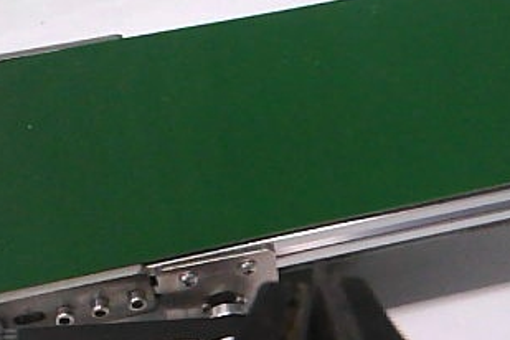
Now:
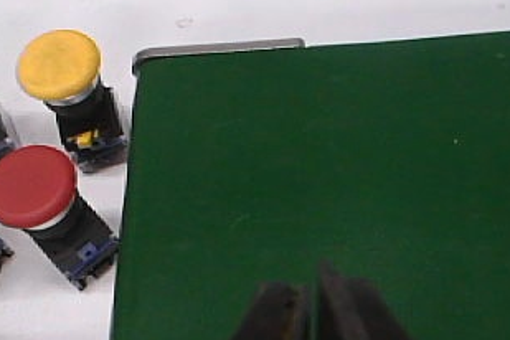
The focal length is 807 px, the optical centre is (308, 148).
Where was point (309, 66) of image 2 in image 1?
[136, 50]
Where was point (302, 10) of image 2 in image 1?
hidden
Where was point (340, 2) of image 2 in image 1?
hidden
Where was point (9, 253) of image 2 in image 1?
out of view
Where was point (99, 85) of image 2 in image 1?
out of view
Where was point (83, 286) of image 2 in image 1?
out of view
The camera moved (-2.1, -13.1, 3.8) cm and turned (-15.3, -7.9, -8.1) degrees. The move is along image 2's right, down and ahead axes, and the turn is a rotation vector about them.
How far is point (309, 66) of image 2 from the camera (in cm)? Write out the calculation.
Same point in image 1: (136, 50)
Lens distortion: small
Without the rotation = (136, 50) rotated by (15.3, 7.9, 8.1) degrees = (274, -194)
Parallax in y = -194 − 66 = -260 px
Pixels from centre = -194 − 148 = -342 px
Depth = (focal length × move down − pixels from centre × move ahead) ÷ parallax = (807 × (-13.1) − (-342) × 3.8) ÷ (-260) = (-10571.7 − (-1299.6)) ÷ (-260) = -9272.1 ÷ (-260) = 35.7 cm
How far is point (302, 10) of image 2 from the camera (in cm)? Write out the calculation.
Same point in image 1: hidden, so can't triangulate
Depth ≈ 46.1 cm
